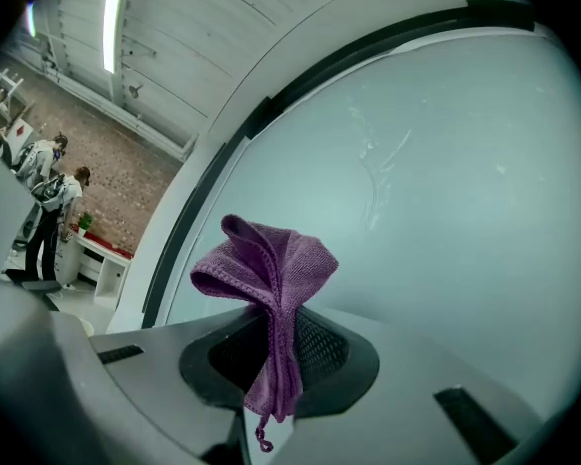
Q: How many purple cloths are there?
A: There is one purple cloth.
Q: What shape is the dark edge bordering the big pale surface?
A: It is a curved arc.
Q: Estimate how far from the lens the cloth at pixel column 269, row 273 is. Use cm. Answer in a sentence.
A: That's 9.6 cm.
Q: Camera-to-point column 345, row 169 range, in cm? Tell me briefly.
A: Maybe 20.8 cm.
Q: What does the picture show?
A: A gripper holds a bunched purple cloth in front of a large pale, smooth surface, with people and a brick wall in the background.
